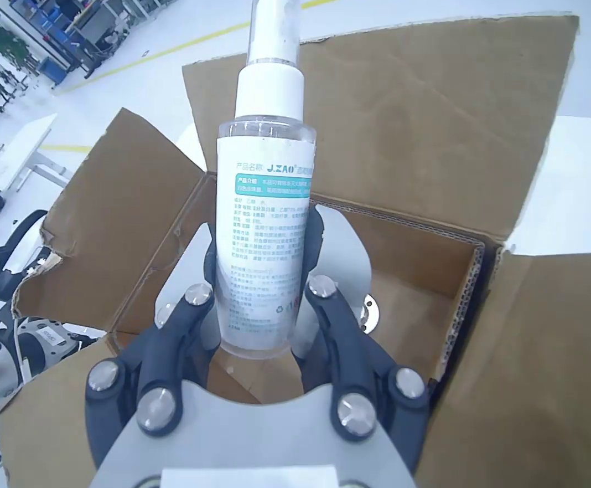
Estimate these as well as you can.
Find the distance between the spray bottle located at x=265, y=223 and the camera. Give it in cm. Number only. 10.2
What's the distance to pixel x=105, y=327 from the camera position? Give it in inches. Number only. 10.5
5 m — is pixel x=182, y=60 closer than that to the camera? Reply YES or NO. YES
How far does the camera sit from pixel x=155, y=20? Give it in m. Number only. 3.404
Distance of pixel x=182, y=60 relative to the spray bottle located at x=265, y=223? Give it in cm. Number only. 318.6
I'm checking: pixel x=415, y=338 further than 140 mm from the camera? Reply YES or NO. YES
